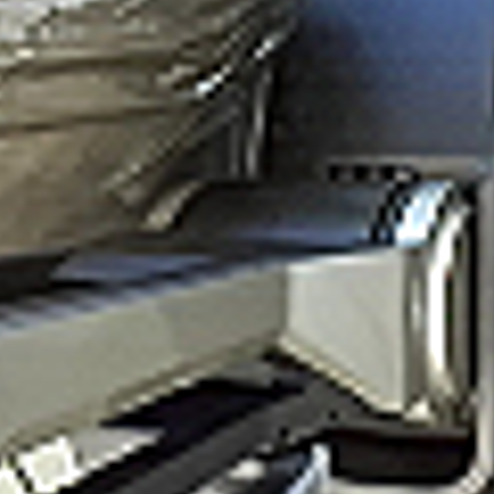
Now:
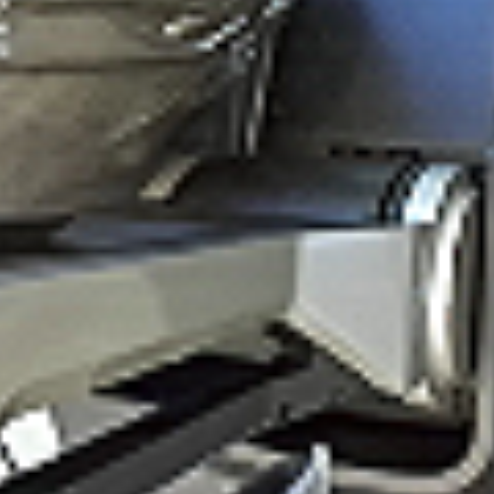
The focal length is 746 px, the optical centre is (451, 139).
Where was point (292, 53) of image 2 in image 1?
[290, 78]
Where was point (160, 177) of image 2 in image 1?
[160, 207]
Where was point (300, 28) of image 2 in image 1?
[296, 56]
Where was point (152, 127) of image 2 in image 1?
[152, 168]
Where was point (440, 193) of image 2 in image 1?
[431, 214]
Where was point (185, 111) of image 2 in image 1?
[182, 151]
